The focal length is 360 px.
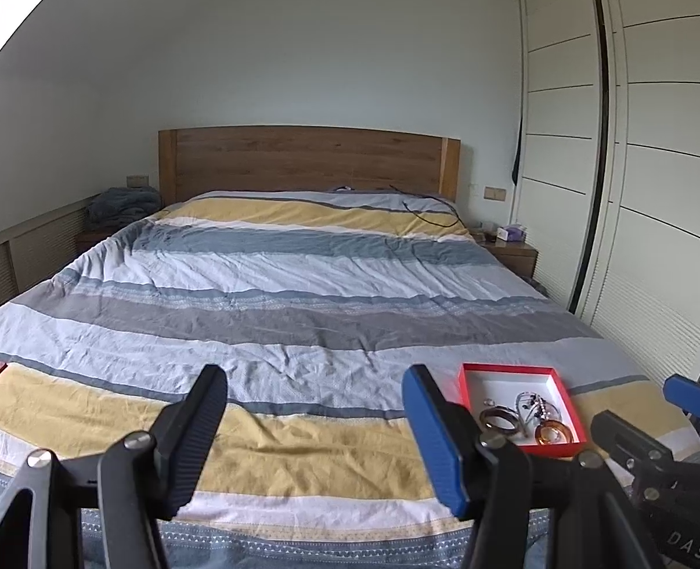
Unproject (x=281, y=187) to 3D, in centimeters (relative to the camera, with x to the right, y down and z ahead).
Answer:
(-39.4, -56.2, 199.4)

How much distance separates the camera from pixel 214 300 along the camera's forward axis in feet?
2.826

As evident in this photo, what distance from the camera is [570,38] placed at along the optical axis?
135.4cm

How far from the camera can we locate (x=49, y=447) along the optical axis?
0.335m

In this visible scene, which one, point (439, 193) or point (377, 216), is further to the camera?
point (439, 193)

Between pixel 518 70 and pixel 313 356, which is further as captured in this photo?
pixel 518 70

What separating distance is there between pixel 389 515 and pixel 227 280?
784mm

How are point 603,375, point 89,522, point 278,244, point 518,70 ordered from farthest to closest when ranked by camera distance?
point 518,70 → point 278,244 → point 603,375 → point 89,522

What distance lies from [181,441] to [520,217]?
2.462 meters

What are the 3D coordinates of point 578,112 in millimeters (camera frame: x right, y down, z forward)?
(1262, -900, 1467)

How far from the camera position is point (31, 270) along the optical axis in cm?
123.6

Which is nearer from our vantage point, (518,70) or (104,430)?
(104,430)

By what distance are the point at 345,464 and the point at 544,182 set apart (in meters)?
2.055

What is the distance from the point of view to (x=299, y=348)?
698 millimetres

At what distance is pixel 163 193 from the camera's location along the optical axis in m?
1.919

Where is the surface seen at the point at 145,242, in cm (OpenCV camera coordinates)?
(-81.6, -16.8, 125.9)

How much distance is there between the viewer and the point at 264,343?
2.297ft

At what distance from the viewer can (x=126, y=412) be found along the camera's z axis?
45.2 centimetres

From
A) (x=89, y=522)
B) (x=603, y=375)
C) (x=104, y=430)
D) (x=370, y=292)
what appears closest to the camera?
(x=89, y=522)

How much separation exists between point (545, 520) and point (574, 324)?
684mm

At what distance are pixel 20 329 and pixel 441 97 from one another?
2310 mm

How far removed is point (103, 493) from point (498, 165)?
2.485 meters

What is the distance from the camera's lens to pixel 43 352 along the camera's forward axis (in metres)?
0.513
